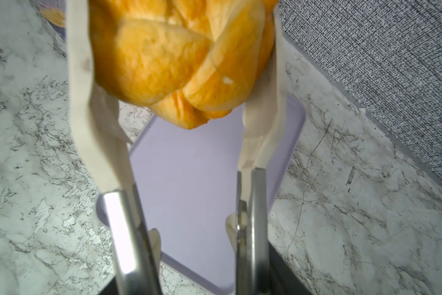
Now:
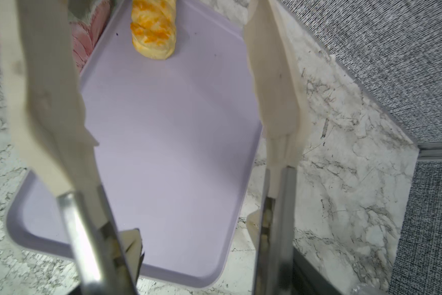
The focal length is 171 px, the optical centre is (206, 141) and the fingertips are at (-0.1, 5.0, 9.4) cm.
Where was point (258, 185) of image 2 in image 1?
[280, 216]
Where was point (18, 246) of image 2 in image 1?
[98, 222]
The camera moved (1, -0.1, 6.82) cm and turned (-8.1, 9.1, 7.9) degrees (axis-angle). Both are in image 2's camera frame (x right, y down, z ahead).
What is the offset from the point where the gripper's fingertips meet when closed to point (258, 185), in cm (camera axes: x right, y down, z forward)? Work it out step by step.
In image 1: (280, 216)
Lens distortion: small
Without the rotation = (280, 216) rotated by (8.1, -9.1, -7.9) degrees = (254, 178)
Disparity in y = 178 - 185 = -7 px, too small to triangulate
Depth by eye: about 28.9 cm
Right of the camera: about 8.9 cm
Down from the camera: about 6.9 cm
From the fingertips = (right, down, depth) - fingertips = (8.9, 6.9, 28.9) - (-0.1, 5.0, 9.4) = (9.0, 1.9, 19.5) cm
If I closed now, would that point be between the fingertips? no
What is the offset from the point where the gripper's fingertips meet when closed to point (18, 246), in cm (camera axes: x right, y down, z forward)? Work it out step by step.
In image 1: (98, 222)
Lens distortion: small
Without the rotation = (98, 222) rotated by (8.1, -9.1, -7.9) degrees = (76, 218)
Disparity in x = 76 - 18 = 58 px
Pixels from centre = 76 - 206 = -130 px
Depth = (focal length * move right - pixels from centre * move ahead) / disparity = (171 * 1 - (-130) * 6.82) / 58 = (171 - (-886.6)) / 58 = 1057.6 / 58 = 18.2 cm
Right of the camera: about -20.1 cm
Down from the camera: about 10.5 cm
From the fingertips = (right, down, depth) - fingertips = (-20.1, 10.5, 18.2) - (-0.1, 5.0, 9.4) = (-20.0, 5.5, 8.8) cm
If I closed now, would that point be between the fingertips? no
